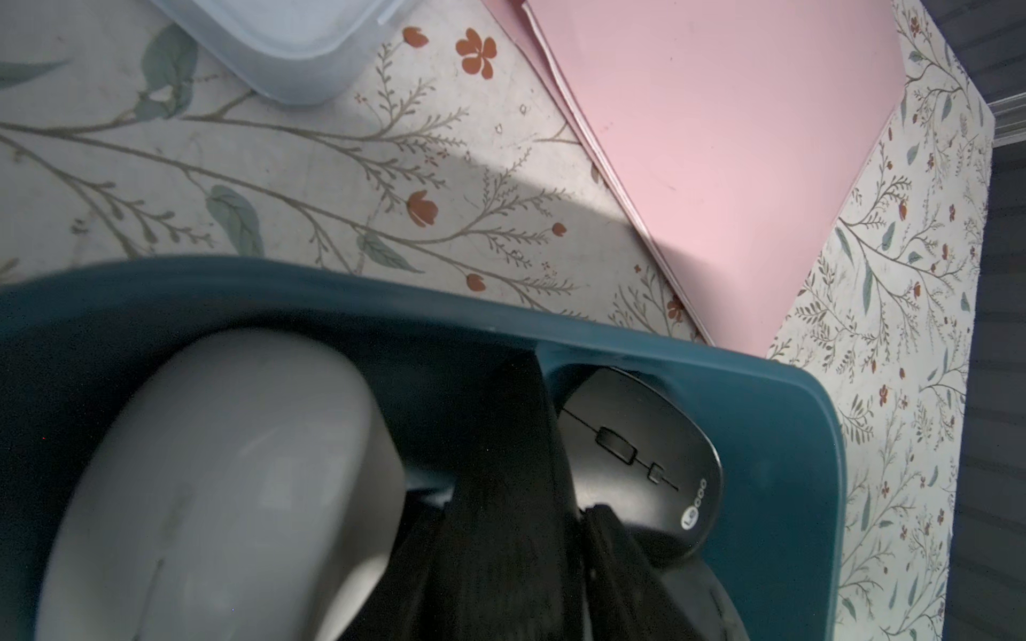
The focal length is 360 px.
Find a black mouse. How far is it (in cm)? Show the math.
Position in the image: (643, 457)
Edges: (563, 406), (713, 523)
Size in the image = √((713 - 563)² + (523 - 406)²) = 190 px
True size ≈ 7.3 cm
Depth = focal length × true size / size in the image = 360 × 7.3 / 190 = 13.8 cm
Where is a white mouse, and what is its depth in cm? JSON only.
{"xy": [230, 526], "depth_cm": 6.4}
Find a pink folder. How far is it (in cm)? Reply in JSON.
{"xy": [728, 103], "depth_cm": 18.3}
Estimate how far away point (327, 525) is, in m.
0.072
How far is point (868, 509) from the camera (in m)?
0.293
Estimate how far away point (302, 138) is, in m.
0.111
